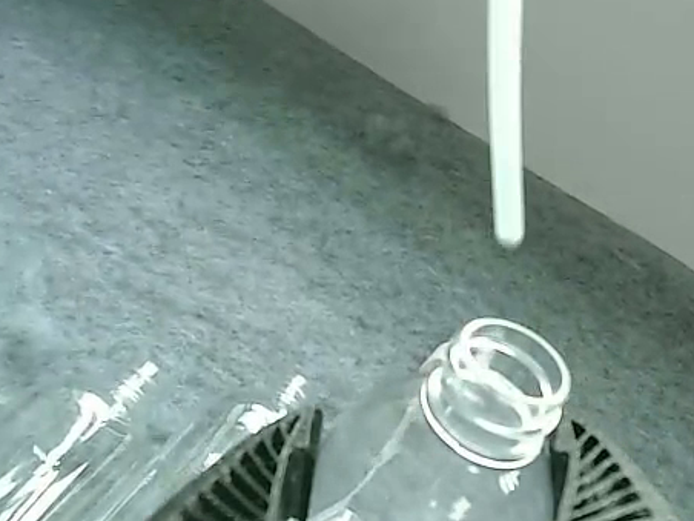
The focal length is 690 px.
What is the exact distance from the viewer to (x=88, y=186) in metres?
0.331

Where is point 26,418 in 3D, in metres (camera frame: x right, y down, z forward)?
(-0.102, 0.051, 0.229)

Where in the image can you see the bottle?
(465, 441)

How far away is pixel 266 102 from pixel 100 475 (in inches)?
11.11

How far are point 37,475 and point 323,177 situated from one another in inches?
8.97

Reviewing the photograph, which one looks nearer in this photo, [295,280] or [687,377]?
[295,280]

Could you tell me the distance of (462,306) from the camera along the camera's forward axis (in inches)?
13.41

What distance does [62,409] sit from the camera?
0.235 metres

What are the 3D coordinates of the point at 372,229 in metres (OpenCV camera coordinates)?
(0.014, -0.016, 0.370)

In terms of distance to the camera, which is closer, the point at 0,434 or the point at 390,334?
the point at 0,434

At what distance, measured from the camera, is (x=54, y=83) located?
15.37 inches

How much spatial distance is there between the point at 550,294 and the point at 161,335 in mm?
208

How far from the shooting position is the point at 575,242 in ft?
1.393

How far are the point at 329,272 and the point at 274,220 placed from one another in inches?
1.69

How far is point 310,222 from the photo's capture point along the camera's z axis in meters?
0.360

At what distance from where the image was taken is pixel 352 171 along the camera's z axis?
0.412 metres

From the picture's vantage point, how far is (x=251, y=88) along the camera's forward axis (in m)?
0.454
